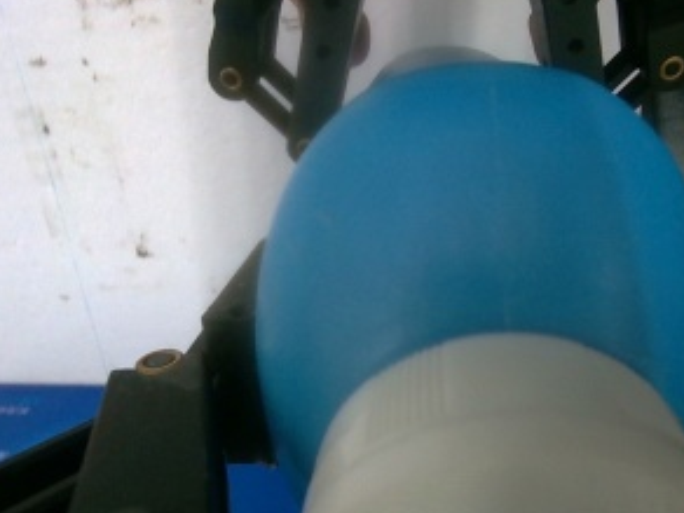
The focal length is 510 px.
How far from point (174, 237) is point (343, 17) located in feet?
0.664

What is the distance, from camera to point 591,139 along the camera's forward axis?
74 mm

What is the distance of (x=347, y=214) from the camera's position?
7.8 centimetres

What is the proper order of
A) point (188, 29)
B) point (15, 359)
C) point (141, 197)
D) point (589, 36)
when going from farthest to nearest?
point (15, 359), point (141, 197), point (188, 29), point (589, 36)

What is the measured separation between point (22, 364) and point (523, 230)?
0.342 meters

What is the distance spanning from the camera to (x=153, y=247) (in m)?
0.286

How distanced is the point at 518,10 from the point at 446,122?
0.576 feet

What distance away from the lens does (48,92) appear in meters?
0.264

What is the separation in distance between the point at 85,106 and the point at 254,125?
8.4cm

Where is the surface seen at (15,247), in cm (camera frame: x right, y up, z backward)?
(-17.7, 0.5, -29.9)

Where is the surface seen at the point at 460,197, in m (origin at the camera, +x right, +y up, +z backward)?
(0.017, 0.009, -0.073)

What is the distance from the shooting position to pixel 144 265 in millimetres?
290

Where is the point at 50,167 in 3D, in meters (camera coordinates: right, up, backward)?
(-0.148, 0.046, -0.278)

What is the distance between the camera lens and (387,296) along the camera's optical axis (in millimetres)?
73

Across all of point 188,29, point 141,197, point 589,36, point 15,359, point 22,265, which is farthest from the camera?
point 15,359

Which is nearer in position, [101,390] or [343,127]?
[343,127]

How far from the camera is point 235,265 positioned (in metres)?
0.282

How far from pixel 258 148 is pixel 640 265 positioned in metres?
0.213

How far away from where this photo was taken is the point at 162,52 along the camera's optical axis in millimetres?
248

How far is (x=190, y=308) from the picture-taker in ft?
0.970

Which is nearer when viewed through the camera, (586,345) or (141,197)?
(586,345)

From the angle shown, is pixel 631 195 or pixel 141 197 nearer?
pixel 631 195

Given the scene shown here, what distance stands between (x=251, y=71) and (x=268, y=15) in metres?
0.013
